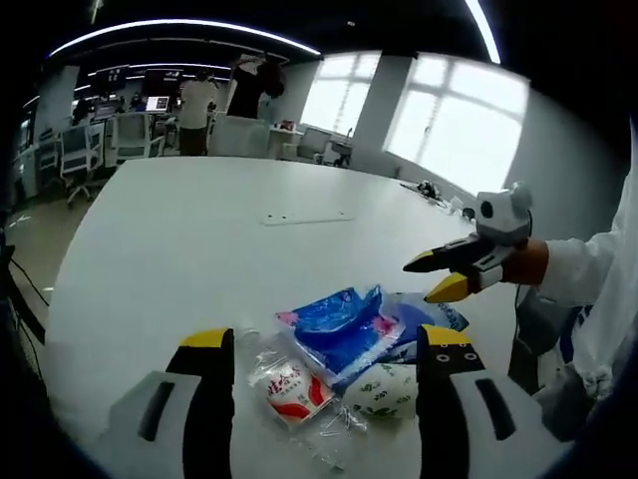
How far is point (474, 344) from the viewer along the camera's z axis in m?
0.286

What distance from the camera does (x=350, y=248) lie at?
45.7cm

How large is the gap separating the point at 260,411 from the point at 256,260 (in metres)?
0.236

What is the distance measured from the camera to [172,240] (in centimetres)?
29.7

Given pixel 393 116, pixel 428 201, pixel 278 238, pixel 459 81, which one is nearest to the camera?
pixel 278 238

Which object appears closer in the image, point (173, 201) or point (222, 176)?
point (173, 201)

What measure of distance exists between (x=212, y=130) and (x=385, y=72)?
9.210ft

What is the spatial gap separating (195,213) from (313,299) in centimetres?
31.4

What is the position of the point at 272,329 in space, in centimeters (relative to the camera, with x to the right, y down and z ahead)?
(-6.5, 11.3, 23.5)

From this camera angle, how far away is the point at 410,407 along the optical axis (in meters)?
0.135

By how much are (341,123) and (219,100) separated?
351.7 centimetres

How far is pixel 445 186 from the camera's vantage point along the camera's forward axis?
7.220ft

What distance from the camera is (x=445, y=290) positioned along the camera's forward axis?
178mm

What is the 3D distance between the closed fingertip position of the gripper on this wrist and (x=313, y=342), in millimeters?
64

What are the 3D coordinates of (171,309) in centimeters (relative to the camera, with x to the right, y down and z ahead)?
(-19.1, 8.9, 19.9)

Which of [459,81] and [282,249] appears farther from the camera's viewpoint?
[459,81]

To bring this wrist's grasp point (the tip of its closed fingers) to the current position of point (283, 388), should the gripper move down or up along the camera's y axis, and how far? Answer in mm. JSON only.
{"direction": "down", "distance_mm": 68}

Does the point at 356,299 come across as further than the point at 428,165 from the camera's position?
No

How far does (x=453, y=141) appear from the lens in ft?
6.665

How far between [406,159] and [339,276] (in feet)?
8.800

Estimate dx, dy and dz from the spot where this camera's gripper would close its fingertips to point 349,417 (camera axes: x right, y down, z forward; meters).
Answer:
(0.022, 0.099, 0.002)

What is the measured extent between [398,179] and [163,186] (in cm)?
272.3

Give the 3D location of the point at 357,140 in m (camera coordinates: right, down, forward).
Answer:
(0.510, -1.562, 3.087)

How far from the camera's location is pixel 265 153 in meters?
1.483

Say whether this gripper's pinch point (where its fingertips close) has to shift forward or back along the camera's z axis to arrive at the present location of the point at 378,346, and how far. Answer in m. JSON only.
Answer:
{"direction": "forward", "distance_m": 0.076}

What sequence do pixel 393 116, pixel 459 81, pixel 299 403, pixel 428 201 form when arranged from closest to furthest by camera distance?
pixel 299 403, pixel 428 201, pixel 459 81, pixel 393 116

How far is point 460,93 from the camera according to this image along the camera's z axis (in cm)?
176.4
